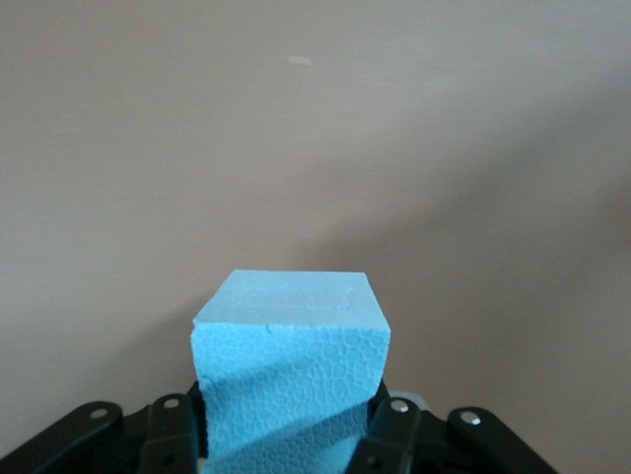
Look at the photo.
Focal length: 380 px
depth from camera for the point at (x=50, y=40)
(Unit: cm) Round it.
21
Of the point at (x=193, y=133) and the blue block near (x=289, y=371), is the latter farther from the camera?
No.
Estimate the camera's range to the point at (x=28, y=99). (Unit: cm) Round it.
21
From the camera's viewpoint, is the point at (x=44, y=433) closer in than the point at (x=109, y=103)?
Yes.
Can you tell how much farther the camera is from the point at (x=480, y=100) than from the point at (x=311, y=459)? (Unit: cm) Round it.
16
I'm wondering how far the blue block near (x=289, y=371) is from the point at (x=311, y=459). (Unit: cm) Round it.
3
